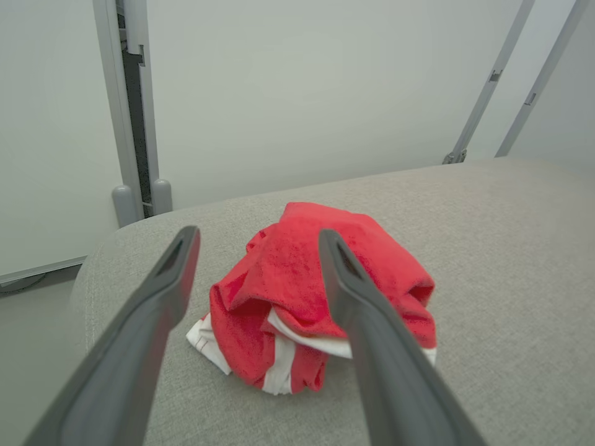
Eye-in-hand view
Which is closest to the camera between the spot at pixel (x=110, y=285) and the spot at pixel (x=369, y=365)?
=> The spot at pixel (x=369, y=365)
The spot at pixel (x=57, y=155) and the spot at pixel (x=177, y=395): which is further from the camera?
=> The spot at pixel (x=57, y=155)
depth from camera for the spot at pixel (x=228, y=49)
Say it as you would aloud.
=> Five hundred seventeen millimetres
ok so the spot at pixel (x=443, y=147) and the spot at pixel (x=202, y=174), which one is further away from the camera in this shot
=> The spot at pixel (x=443, y=147)
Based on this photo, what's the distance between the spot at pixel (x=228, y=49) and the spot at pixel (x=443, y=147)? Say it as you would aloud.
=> Seven hundred sixty-eight millimetres
